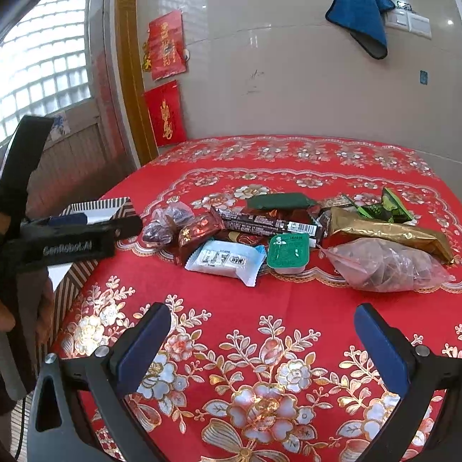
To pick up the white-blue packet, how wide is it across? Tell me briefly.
Around 3.8 centimetres across.
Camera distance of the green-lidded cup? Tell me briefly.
Around 23.0 centimetres.
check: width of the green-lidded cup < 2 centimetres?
No
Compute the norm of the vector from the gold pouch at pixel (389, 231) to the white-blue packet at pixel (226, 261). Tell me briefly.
My estimate is 18.8 centimetres.
